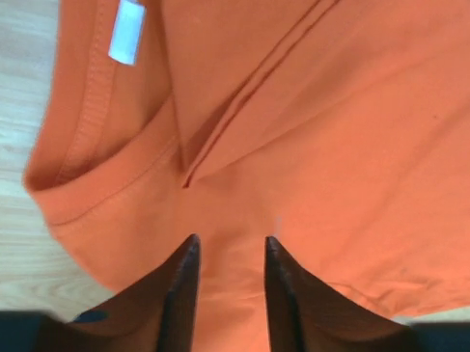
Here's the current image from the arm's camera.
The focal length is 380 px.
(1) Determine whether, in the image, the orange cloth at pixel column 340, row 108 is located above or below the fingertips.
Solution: The orange cloth at pixel column 340, row 108 appears above the fingertips in the image.
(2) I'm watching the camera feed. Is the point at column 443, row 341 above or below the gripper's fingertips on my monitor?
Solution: The point at column 443, row 341 appears below the gripper's fingertips in the photo.
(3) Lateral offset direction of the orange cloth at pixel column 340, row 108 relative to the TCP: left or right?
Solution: It's right for the orange cloth.
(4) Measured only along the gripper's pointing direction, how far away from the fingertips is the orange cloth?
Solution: About 3.8 inches along the axis.
